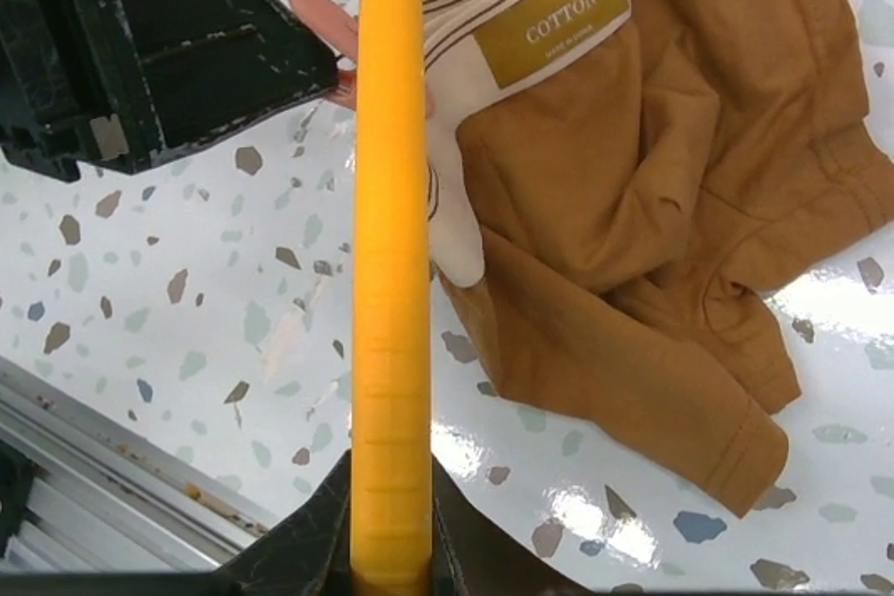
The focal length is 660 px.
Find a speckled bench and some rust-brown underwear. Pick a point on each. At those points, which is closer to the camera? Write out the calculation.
Speckled bench: at (184, 277), depth ~ 36.6 cm
Rust-brown underwear: at (638, 226), depth ~ 24.0 cm
Compare the depths: 24.0 < 36.6
Closer: rust-brown underwear
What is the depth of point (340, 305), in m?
0.326
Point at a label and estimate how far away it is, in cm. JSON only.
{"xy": [553, 17], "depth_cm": 23.4}
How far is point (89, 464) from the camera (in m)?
0.399
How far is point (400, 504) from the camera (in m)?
0.087
